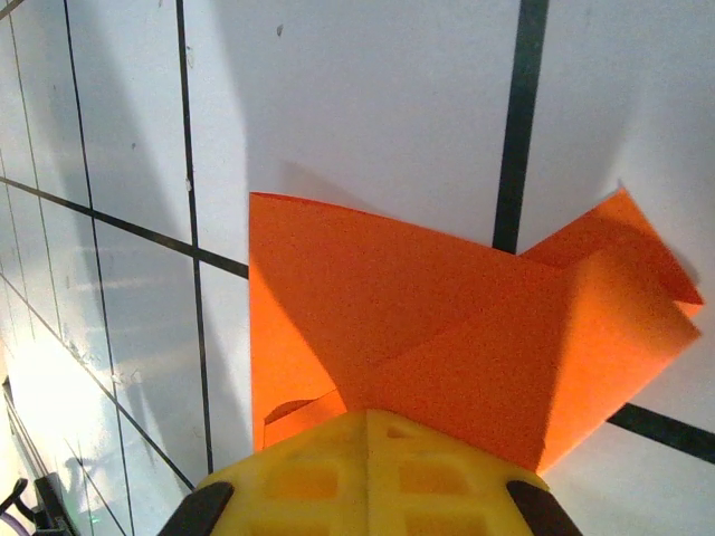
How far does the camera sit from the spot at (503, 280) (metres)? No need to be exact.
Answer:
The distance between the lens and the spot at (503, 280) is 0.07 m.
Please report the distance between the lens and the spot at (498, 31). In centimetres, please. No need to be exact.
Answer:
The distance from the camera to the spot at (498, 31) is 6 cm.
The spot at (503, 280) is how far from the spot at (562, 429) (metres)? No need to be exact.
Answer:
The direct distance between the spot at (562, 429) and the spot at (503, 280) works out to 0.02 m.
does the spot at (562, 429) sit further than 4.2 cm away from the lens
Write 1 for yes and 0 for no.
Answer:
1
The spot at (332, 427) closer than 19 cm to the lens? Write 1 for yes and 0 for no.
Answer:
1
